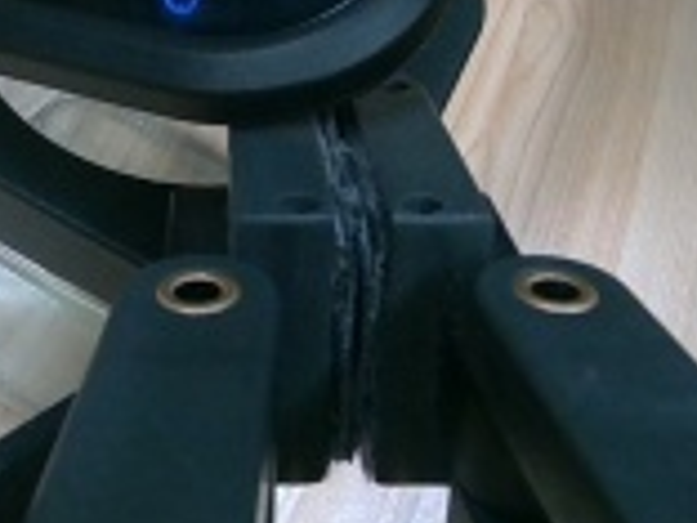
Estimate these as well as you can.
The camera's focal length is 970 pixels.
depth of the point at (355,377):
0.087 m
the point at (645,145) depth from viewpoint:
0.252 m
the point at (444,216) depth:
0.083 m
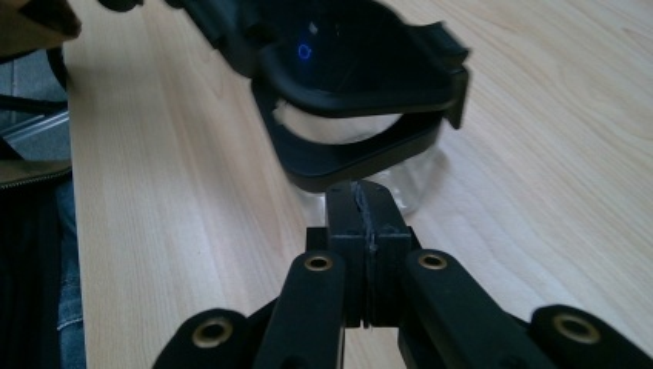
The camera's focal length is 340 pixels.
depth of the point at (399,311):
0.076 m
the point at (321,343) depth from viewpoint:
0.051 m
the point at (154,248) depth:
0.214 m
